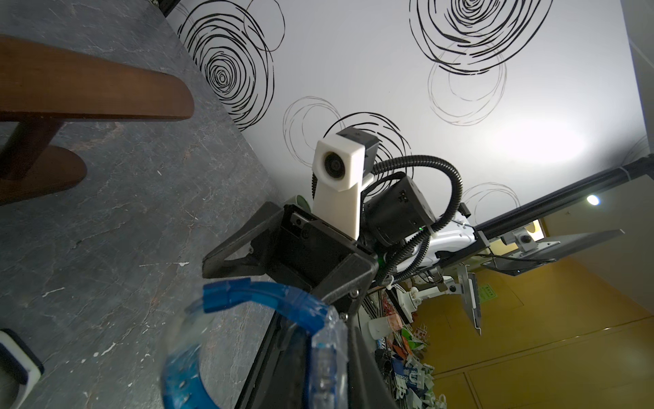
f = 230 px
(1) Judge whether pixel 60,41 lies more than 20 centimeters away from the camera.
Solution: yes
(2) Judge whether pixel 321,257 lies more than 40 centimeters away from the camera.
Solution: no
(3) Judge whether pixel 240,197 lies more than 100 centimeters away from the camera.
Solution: no
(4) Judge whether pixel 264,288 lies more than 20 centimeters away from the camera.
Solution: no
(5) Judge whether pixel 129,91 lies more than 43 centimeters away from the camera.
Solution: no
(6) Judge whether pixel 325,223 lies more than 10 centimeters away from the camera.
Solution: yes
